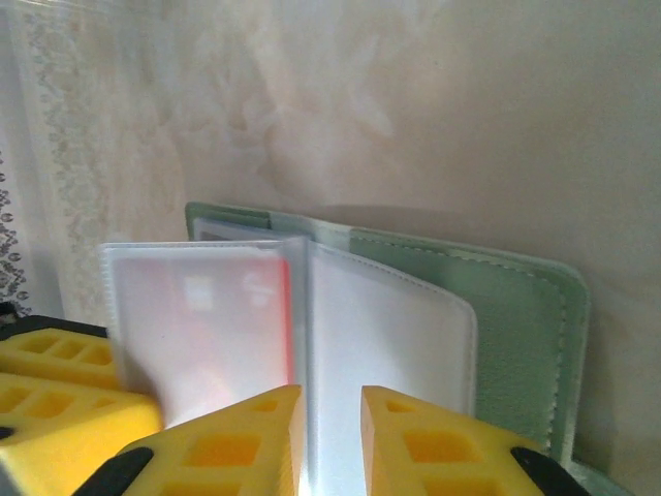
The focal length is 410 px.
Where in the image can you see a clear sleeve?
(387, 341)

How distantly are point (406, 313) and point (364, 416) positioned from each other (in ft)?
0.09

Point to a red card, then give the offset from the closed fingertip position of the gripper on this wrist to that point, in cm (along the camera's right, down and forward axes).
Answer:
[207, 320], offset (-3.8, -1.4, 3.1)

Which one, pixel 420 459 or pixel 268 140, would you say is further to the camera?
pixel 268 140

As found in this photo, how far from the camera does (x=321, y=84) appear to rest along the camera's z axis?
0.12 m

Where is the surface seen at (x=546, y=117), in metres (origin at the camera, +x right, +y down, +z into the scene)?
(0.040, -0.025, 0.075)

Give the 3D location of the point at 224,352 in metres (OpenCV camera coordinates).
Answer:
(-0.033, 0.031, 0.127)

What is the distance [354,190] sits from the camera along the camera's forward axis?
0.378 feet

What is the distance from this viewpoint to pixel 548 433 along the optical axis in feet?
0.27

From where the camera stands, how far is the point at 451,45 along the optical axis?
8.7 centimetres

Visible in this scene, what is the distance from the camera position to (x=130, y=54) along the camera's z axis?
0.750ft

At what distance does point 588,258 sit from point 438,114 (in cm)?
4.4

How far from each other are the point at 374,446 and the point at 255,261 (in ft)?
0.21

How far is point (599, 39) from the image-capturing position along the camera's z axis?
0.07m

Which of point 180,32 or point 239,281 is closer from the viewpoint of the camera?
point 239,281

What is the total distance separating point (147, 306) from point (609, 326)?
0.12m

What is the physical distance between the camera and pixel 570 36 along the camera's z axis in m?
0.07

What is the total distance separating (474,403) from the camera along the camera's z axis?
9.1 centimetres

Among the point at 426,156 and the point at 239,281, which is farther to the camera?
the point at 239,281
